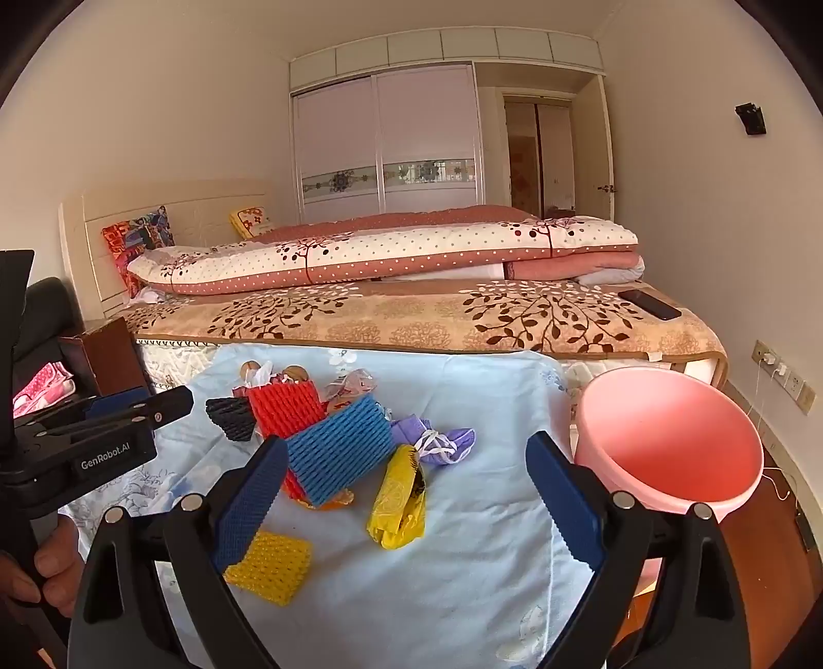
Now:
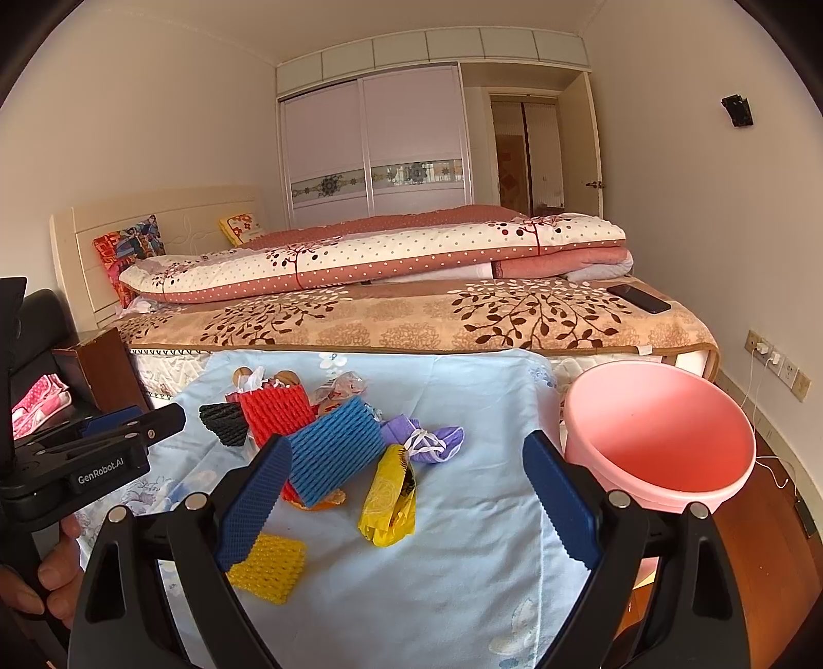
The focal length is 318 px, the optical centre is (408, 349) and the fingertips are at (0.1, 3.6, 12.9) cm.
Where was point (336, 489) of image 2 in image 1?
[345, 489]
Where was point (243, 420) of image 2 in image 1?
[250, 415]
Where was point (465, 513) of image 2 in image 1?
[475, 517]
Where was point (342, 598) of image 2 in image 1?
[348, 601]
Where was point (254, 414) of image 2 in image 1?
[262, 410]
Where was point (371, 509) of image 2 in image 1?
[380, 511]
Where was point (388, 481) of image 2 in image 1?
[398, 483]
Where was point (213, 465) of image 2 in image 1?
[218, 460]
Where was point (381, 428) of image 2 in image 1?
[392, 428]
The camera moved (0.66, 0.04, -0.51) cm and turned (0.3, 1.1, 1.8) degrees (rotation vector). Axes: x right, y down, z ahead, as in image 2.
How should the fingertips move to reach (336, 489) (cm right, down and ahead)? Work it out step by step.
In image 1: (345, 489)
Lens distortion: small
Without the rotation = (345, 489) rotated by (-0.3, -1.1, -1.8) degrees = (343, 494)
Shift in x = 343 − 336 = 7 px, too small to triangulate
Depth ≈ 22.9 cm
Right of the camera ≈ -5.7 cm
Down from the camera ≈ 11.0 cm
Offset = (right, down, depth) − fingertips = (-5.7, 11.0, 22.9) − (0.1, 3.6, 12.9) = (-5.8, 7.4, 10.0) cm
Would closing now pinch that exact spot? no
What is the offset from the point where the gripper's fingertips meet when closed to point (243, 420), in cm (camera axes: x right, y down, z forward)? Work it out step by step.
In image 1: (250, 415)
Lens distortion: too large to triangulate
Depth ≈ 26.9 cm
Right of the camera ≈ -15.8 cm
Down from the camera ≈ 6.8 cm
Offset = (right, down, depth) − fingertips = (-15.8, 6.8, 26.9) − (0.1, 3.6, 12.9) = (-15.9, 3.2, 14.0) cm
Would closing now pinch that exact spot? no
